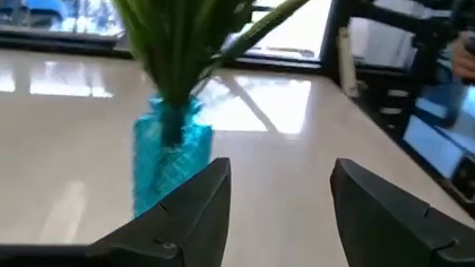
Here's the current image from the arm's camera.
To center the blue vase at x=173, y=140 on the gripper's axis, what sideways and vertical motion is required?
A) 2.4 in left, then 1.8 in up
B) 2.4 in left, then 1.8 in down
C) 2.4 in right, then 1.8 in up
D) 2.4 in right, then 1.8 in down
B)
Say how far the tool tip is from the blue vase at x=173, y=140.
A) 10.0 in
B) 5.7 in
B)
